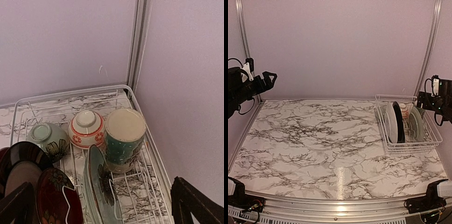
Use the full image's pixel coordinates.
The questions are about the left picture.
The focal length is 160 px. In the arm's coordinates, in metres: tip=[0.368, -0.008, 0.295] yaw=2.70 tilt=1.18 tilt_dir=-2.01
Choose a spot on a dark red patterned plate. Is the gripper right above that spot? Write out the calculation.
Dark red patterned plate: at (55, 198)
Spot straight below the gripper: (100, 209)
Error right in the image ≈ -0.078 m
Error up in the image ≈ 0.027 m
Image right, in the arm's axes = (cos(yaw), sin(yaw)) = (cos(2.70), sin(2.70)) = (-0.904, 0.427)
Image up, in the arm's axes = (-sin(yaw), cos(yaw)) = (-0.427, -0.904)
Move = error right × image right + error up × image up = -0.078 × (-0.904, 0.427) + 0.027 × (-0.427, -0.904) = (0.059, -0.058) m
Goal = tip + move = (0.368, -0.008) + (0.059, -0.058) = (0.427, -0.066) m
Length of the move = √(0.059² + (-0.058)²) = 0.083 m
Lined up (within 0.02 m)? 0.083 ≥ 0.02, so no
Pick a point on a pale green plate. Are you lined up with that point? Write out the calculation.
Pale green plate: at (99, 184)
Spot straight below the gripper: (100, 209)
Error right in the image ≈ -0.001 m
Error up in the image ≈ 0.037 m
Image right, in the arm's axes = (cos(yaw), sin(yaw)) = (cos(2.70), sin(2.70)) = (-0.904, 0.427)
Image up, in the arm's axes = (-sin(yaw), cos(yaw)) = (-0.427, -0.904)
Move = error right × image right + error up × image up = -0.001 × (-0.904, 0.427) + 0.037 × (-0.427, -0.904) = (-0.015, -0.034) m
Goal = tip + move = (0.368, -0.008) + (-0.015, -0.034) = (0.353, -0.042) m
Length of the move = √((-0.015)² + (-0.034)²) = 0.037 m
Lined up (within 0.02 m)? 0.037 ≥ 0.02, so no
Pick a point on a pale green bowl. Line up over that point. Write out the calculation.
Pale green bowl: at (45, 135)
Spot straight below the gripper: (100, 209)
Error right in the image ≈ -0.125 m
Error up in the image ≈ 0.174 m
Image right, in the arm's axes = (cos(yaw), sin(yaw)) = (cos(2.70), sin(2.70)) = (-0.904, 0.427)
Image up, in the arm's axes = (-sin(yaw), cos(yaw)) = (-0.427, -0.904)
Move = error right × image right + error up × image up = -0.125 × (-0.904, 0.427) + 0.174 × (-0.427, -0.904) = (0.039, -0.211) m
Goal = tip + move = (0.368, -0.008) + (0.039, -0.211) = (0.407, -0.219) m
Length of the move = √(0.039² + (-0.211)²) = 0.215 m
Lined up before the move (within 0.02 m)? 0.215 ≥ 0.02, so no
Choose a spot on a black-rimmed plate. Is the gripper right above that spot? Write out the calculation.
Black-rimmed plate: at (15, 165)
Spot straight below the gripper: (100, 209)
Error right in the image ≈ -0.121 m
Error up in the image ≈ 0.051 m
Image right, in the arm's axes = (cos(yaw), sin(yaw)) = (cos(2.70), sin(2.70)) = (-0.904, 0.427)
Image up, in the arm's axes = (-sin(yaw), cos(yaw)) = (-0.427, -0.904)
Move = error right × image right + error up × image up = -0.121 × (-0.904, 0.427) + 0.051 × (-0.427, -0.904) = (0.088, -0.098) m
Goal = tip + move = (0.368, -0.008) + (0.088, -0.098) = (0.456, -0.106) m
Length of the move = √(0.088² + (-0.098)²) = 0.132 m
Lined up (within 0.02 m)? 0.132 ≥ 0.02, so no
